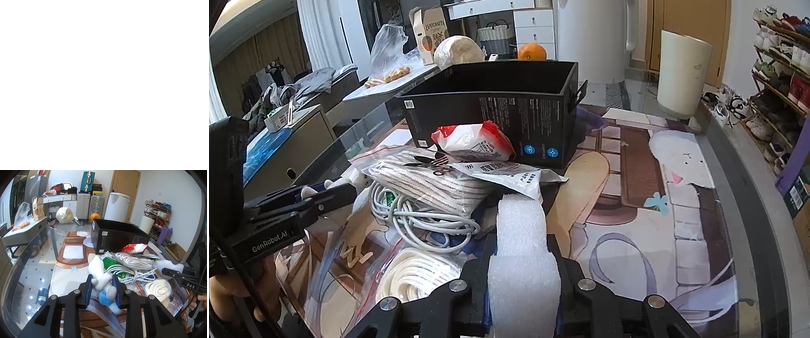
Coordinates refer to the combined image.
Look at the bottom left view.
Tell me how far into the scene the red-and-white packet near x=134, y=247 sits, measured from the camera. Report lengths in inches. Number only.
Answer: 7.2
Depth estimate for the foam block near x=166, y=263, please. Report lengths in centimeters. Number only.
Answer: 15.7
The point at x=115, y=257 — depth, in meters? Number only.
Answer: 0.173
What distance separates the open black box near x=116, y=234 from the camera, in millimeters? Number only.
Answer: 192
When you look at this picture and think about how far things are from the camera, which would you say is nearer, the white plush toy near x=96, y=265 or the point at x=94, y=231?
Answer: white plush toy near x=96, y=265
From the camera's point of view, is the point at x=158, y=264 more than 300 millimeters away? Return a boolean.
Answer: false
